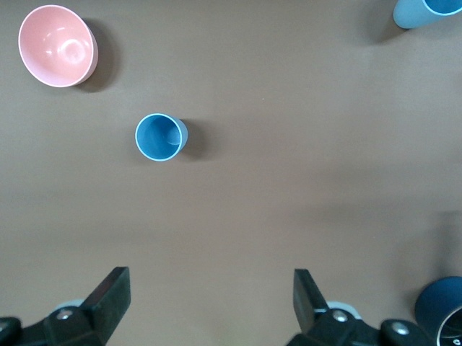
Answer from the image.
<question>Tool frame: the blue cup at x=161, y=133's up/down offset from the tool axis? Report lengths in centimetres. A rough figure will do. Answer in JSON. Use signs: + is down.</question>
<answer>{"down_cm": -9}</answer>
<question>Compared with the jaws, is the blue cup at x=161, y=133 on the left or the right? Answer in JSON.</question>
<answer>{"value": "left"}</answer>
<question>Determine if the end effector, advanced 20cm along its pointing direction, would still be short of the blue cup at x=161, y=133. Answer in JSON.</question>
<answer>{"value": true}</answer>
